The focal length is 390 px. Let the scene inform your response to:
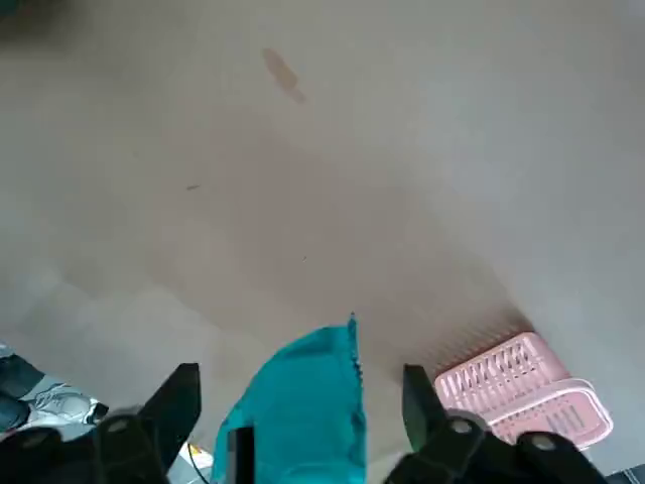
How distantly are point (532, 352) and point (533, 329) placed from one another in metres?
0.053

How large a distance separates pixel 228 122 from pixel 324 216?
0.191m

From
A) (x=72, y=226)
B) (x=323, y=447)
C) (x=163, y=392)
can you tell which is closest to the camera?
(x=163, y=392)

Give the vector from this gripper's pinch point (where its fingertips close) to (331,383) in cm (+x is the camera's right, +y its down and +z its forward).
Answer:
(1.1, 1.1, 2.1)

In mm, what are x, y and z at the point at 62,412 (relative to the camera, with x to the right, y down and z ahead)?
(-857, 542, 1271)

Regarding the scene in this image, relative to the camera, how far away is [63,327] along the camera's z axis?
69.1 centimetres

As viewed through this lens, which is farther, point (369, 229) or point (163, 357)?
point (163, 357)

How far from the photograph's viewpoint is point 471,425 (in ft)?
0.320

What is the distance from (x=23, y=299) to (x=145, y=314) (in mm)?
199

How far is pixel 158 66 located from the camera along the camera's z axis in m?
0.474

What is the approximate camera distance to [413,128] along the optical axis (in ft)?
1.740

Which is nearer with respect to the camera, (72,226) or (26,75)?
(26,75)

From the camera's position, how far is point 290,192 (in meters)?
0.572

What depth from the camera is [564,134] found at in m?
0.546

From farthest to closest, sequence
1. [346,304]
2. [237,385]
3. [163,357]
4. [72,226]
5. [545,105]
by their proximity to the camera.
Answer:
[237,385] > [163,357] > [346,304] > [72,226] > [545,105]

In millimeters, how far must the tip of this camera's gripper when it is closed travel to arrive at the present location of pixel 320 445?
30

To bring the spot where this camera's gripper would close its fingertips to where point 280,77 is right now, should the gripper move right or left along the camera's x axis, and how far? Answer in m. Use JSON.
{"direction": "left", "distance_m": 0.046}

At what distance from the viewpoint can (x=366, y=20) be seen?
45.8cm

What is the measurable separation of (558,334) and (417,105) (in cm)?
55.7

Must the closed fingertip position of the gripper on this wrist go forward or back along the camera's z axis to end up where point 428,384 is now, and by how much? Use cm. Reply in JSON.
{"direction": "back", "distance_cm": 3.2}

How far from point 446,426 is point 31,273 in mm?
732

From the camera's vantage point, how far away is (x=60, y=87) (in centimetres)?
48.2

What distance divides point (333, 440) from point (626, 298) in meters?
0.799

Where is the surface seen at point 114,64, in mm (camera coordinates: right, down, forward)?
(-255, -223, 470)

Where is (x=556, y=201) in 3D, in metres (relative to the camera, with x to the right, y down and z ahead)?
(0.362, -0.072, 0.604)

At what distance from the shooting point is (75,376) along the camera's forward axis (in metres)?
0.758
